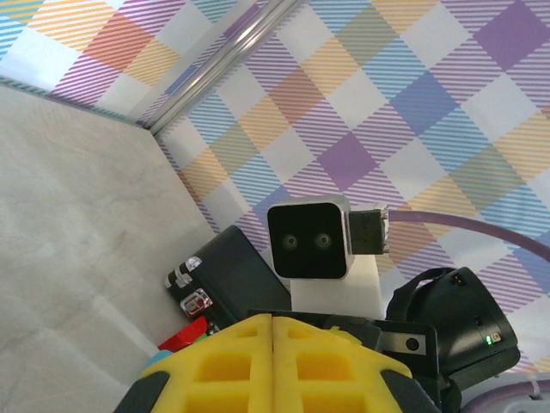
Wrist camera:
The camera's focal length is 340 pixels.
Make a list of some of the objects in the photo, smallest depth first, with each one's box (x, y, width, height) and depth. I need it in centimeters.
- red plastic object: [158, 316, 50, 36]; 39.9 cm
- black case: [165, 225, 126, 104]; 50.3 cm

